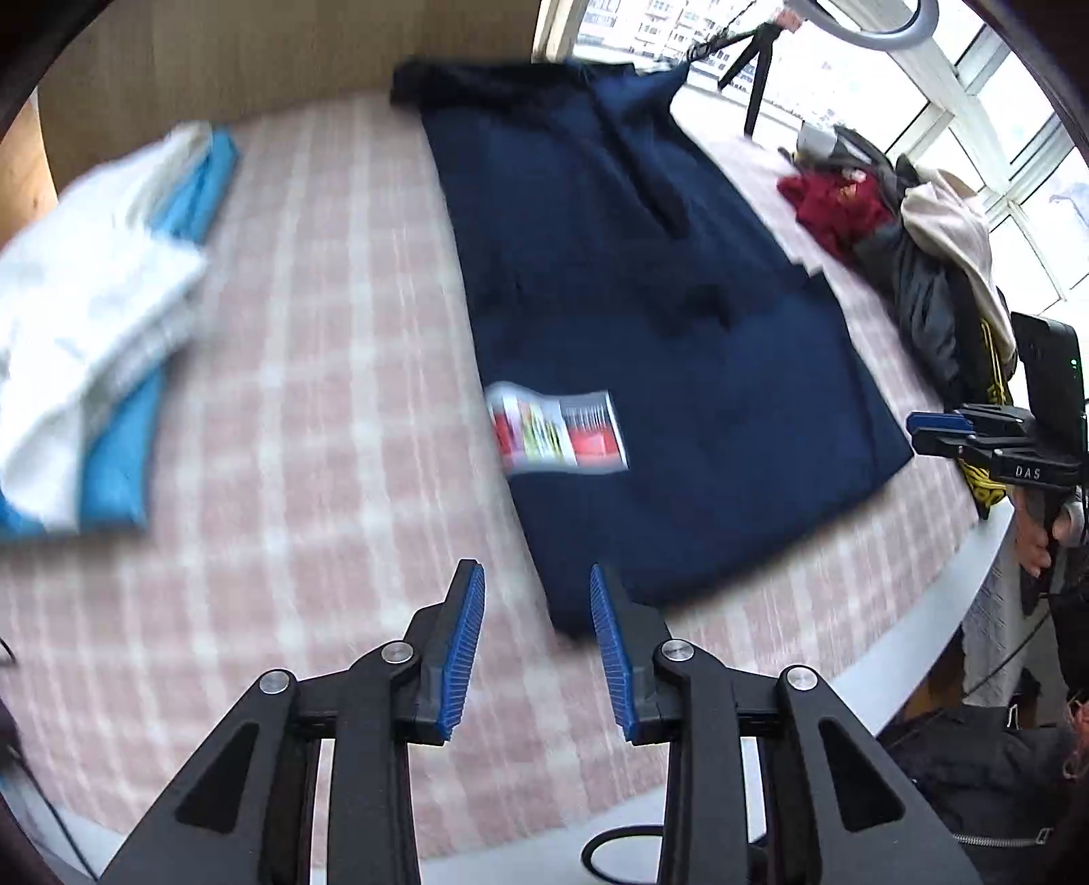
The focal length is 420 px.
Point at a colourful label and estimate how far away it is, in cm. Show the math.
Pixel: (557, 425)
Edge pixels: (494, 428), (618, 427)
Size in pixels = √((618 - 494)² + (428 - 427)²) = 124 px
True size ≈ 5.8 cm
Depth = focal length · true size / size in pixels = 420 · 5.8 / 124 = 19.6 cm
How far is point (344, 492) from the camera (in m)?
0.162
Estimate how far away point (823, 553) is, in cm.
20.8
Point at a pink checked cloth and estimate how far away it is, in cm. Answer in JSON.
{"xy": [285, 382], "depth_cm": 16.9}
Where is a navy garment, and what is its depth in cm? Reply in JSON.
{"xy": [653, 327], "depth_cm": 21.7}
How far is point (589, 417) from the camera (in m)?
0.193
